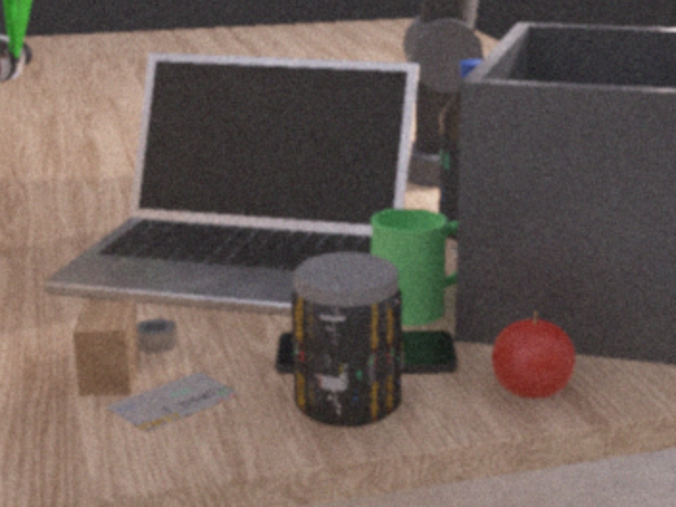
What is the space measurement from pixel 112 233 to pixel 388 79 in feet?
1.084

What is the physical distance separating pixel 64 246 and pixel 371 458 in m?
0.536

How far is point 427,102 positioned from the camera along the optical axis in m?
1.367

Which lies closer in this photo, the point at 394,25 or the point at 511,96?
the point at 511,96

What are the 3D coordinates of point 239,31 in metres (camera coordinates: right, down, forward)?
(-0.214, -0.480, 2.484)

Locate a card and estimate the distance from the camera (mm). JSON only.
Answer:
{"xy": [171, 402], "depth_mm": 857}

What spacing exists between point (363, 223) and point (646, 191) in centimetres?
37.8

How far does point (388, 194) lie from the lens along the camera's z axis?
3.870 ft

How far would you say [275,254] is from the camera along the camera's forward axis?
112.6 cm

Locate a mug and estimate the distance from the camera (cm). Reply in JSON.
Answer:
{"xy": [415, 258], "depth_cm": 96.6}

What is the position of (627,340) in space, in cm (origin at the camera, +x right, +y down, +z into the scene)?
(23.3, 7.0, 91.2)

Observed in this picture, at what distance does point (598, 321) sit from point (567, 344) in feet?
0.285

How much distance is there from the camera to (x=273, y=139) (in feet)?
3.992

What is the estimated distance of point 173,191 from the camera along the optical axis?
1.235 meters

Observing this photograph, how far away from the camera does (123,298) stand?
104.6 centimetres

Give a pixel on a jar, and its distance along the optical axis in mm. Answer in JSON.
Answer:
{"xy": [346, 338], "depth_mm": 787}

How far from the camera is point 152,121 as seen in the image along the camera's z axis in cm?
125.2

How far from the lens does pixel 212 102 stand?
123.9 centimetres
